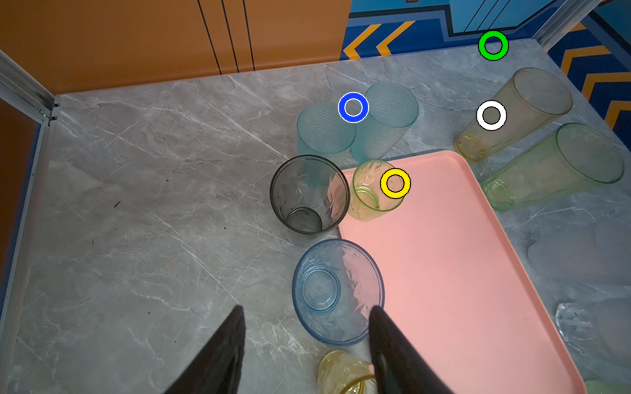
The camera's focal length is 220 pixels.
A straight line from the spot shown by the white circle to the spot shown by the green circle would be 37.0 cm long.
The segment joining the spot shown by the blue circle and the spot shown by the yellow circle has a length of 20.5 cm.
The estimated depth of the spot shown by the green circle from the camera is 56.5 cm.
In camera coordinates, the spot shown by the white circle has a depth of 35.0 cm.
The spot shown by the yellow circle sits 32.2 cm from the camera.
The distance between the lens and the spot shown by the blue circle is 45.5 cm.
